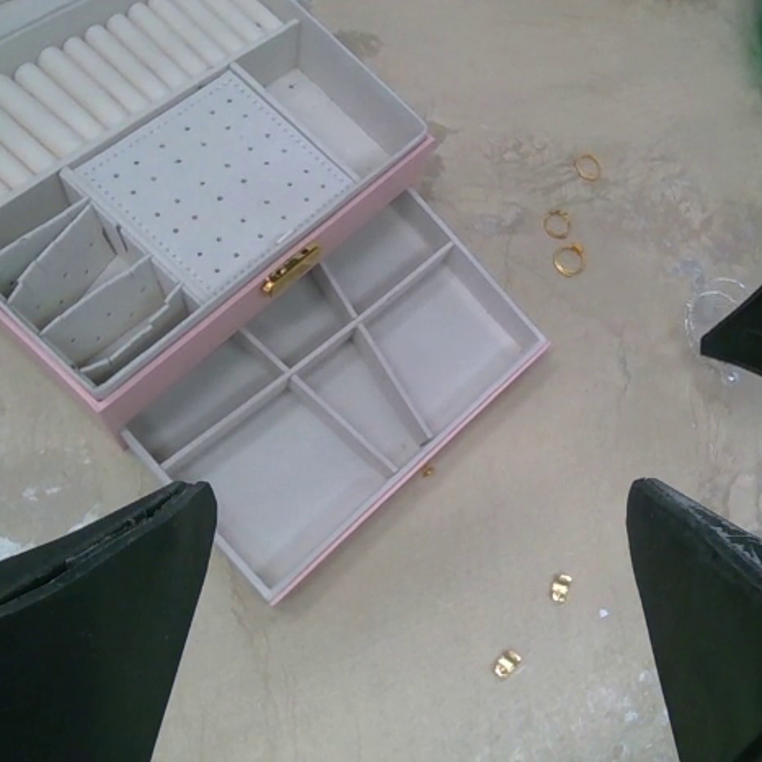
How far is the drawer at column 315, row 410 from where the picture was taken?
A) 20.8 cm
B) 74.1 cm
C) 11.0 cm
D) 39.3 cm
D) 39.3 cm
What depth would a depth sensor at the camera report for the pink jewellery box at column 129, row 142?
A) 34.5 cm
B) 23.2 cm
A) 34.5 cm
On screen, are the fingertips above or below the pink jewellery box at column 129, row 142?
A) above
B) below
B) below
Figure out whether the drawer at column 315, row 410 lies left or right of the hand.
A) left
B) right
A) left
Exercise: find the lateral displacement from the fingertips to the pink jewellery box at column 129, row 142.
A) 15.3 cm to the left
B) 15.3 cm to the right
A) 15.3 cm to the left
